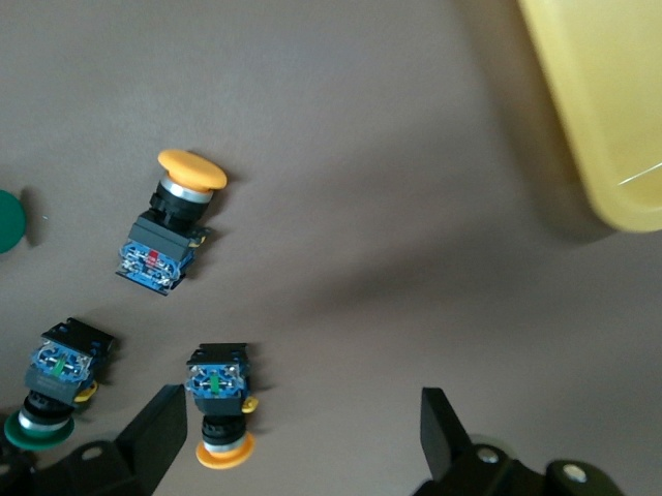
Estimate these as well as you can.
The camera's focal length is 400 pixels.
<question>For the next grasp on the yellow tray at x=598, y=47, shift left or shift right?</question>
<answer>Right</answer>
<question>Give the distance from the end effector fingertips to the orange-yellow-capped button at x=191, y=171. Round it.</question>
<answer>13 cm</answer>
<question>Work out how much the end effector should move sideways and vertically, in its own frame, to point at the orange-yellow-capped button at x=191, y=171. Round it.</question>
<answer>Left: 6 cm, then up: 10 cm</answer>
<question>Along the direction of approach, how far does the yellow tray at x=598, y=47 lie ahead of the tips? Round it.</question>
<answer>8 cm</answer>
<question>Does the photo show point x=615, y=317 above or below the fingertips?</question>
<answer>Above</answer>
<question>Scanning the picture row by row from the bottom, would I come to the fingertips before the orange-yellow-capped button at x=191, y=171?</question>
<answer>Yes</answer>
